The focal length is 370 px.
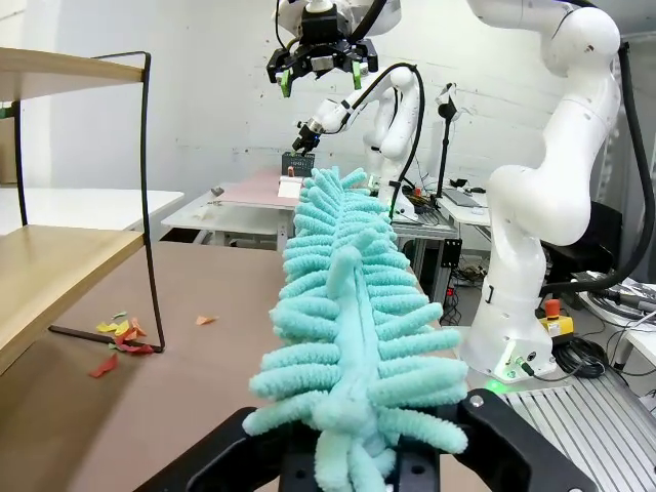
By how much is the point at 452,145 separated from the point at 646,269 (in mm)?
2040

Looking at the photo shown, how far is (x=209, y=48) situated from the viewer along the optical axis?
2833 millimetres

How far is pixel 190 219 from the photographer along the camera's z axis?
71.43 inches

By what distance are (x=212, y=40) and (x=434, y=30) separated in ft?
6.517

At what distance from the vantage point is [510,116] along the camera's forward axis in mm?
3091

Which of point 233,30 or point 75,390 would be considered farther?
point 233,30

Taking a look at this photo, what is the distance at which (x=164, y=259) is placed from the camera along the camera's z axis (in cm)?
70.8

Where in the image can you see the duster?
[342, 306]

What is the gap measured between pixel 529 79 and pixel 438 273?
255.9 cm

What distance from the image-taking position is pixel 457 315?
2.303 m

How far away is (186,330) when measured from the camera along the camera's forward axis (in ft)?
1.606

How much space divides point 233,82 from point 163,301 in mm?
2921

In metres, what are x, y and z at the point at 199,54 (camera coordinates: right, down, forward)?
(-1.148, -1.746, 2.840)

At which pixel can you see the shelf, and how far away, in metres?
[63,273], 0.265 metres

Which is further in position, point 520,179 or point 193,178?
point 193,178

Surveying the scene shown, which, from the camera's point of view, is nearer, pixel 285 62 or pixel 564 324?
pixel 285 62

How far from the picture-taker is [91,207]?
1.041 meters

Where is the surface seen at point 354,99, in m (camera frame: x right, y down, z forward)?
(0.117, -0.699, 1.613)

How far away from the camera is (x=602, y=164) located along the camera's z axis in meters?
2.751
